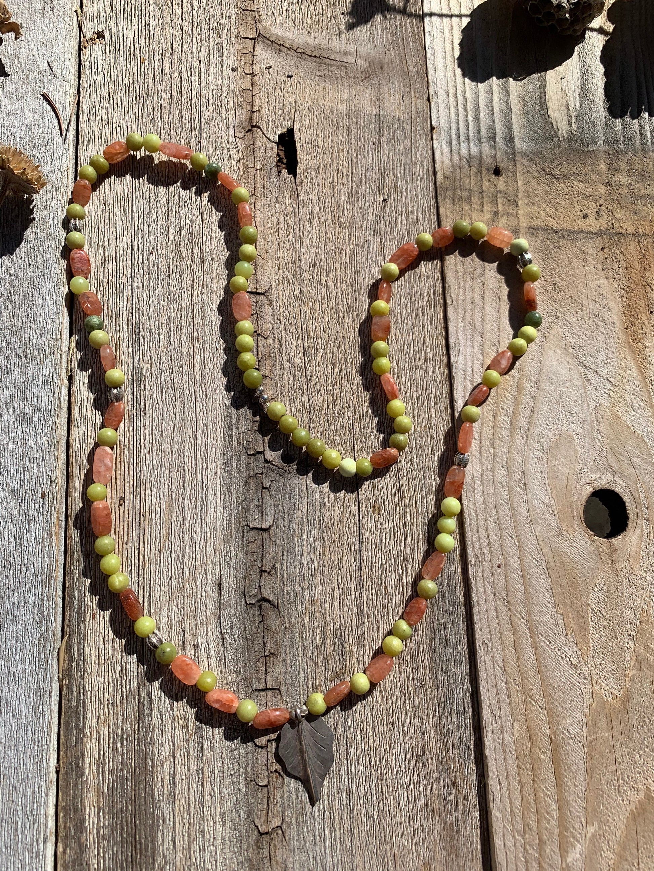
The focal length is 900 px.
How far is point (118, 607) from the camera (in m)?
0.326
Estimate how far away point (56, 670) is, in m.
0.317
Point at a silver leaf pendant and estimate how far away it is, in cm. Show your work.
Location: (308, 753)
Edge pixels: (302, 719), (315, 803)
Apparent size = √((315 - 302)² + (803 - 719)²) = 85 px
Real size ≈ 3.0 cm
Depth = focal length × real size / apparent size = 900 × 3.0 / 85 = 31.8 cm
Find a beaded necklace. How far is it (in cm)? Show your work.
Location: (295, 724)
Edge pixels: (217, 164), (317, 797)
Apparent size = √((317 - 217)² + (797 - 164)²) = 641 px
Real size ≈ 24.3 cm
Depth = focal length × real size / apparent size = 900 × 24.3 / 641 = 34.1 cm
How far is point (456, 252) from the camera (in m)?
0.362
